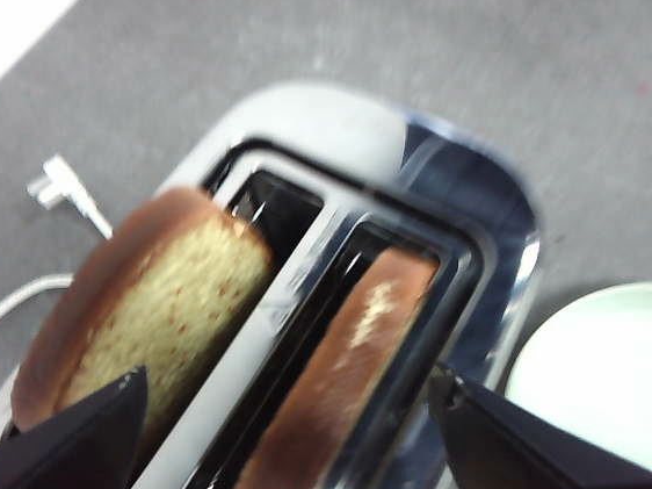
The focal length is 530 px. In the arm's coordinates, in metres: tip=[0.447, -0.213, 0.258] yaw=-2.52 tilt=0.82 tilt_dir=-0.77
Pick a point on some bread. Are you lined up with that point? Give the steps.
Bread: at (330, 403)
Where the gripper would land if lowered vertically: (300, 397)
Error right in the picture ≈ 0.008 m
Error up in the picture ≈ -0.002 m
Picture right, in the arm's axes = (cos(yaw), sin(yaw)) = (cos(-2.52), sin(-2.52)) = (-0.813, -0.582)
Picture up, in the arm's axes = (-sin(yaw), cos(yaw)) = (0.582, -0.813)
Move = error right × picture right + error up × picture up = 0.008 × (-0.813, -0.582) + (-0.002) × (0.582, -0.813) = (-0.008, -0.003) m
Goal = tip + move = (0.447, -0.213) + (-0.008, -0.003) = (0.439, -0.216) m
Length of the move = √((-0.008)² + (-0.003)²) = 0.009 m
Lined up (within 0.02 m)? 0.009 < 0.02, so yes
